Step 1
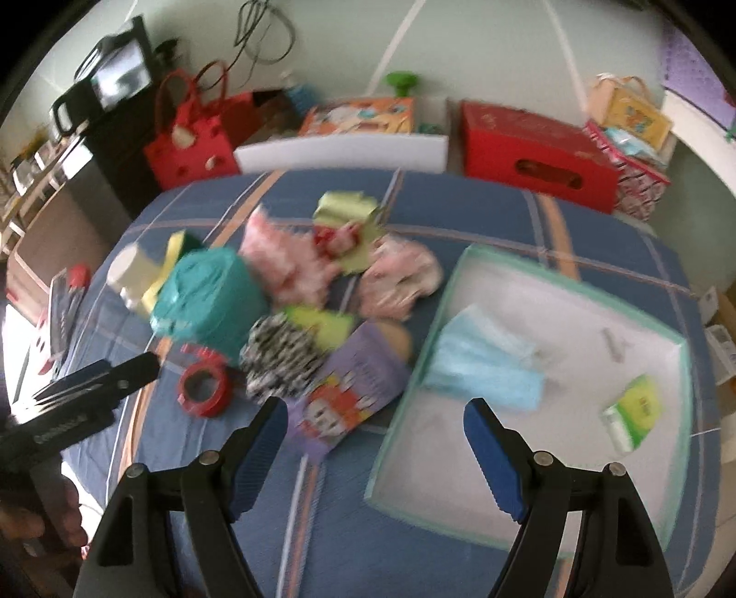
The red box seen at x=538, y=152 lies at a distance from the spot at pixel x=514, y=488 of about 540 mm.
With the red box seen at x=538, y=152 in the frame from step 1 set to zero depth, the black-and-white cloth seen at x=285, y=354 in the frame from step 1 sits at -209 mm.
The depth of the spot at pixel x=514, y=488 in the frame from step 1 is 62 mm.
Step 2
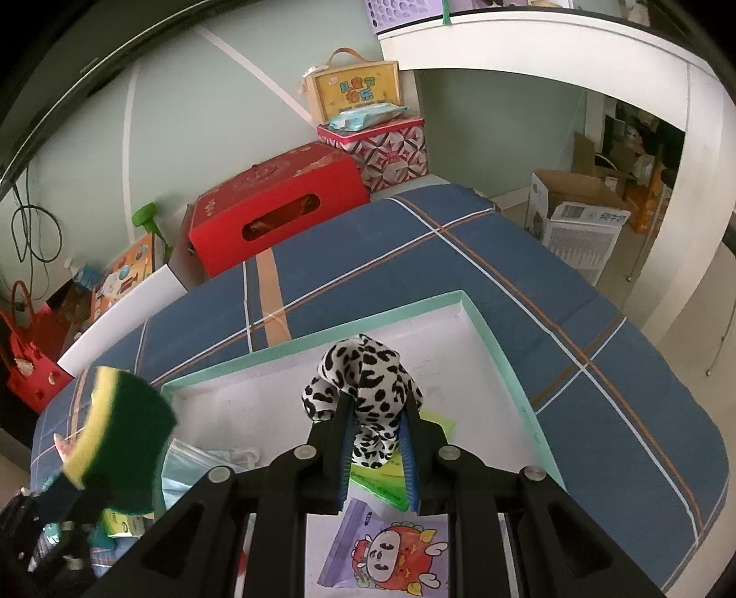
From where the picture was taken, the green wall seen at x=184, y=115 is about 405 mm away.
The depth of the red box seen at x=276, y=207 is 446 mm.
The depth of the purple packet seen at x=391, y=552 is 117 mm.
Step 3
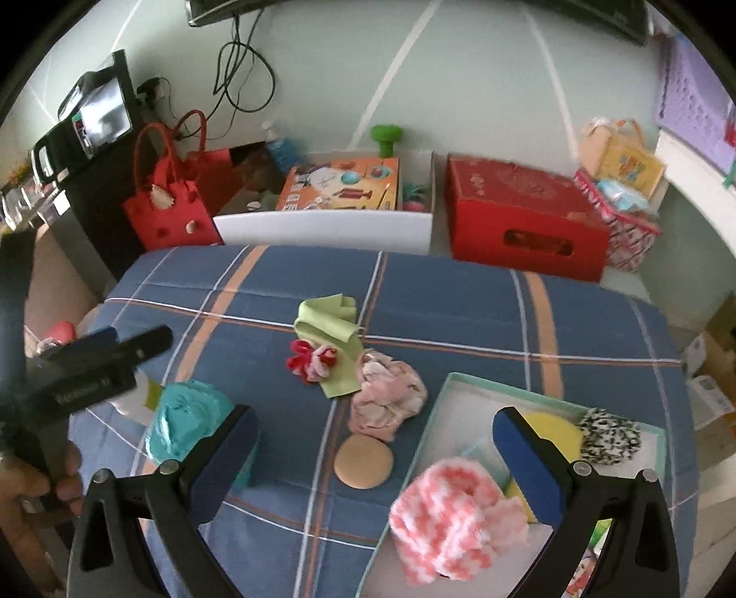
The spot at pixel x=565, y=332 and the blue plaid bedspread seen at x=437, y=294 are 179 mm apart.
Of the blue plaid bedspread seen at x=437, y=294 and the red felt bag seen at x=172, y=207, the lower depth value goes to the blue plaid bedspread.
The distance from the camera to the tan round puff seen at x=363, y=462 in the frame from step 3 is 225 mm.
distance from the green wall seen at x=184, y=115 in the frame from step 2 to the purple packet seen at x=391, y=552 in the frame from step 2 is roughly 804 mm
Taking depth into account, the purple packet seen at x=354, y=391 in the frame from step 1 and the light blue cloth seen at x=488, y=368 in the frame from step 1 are 97 mm apart.
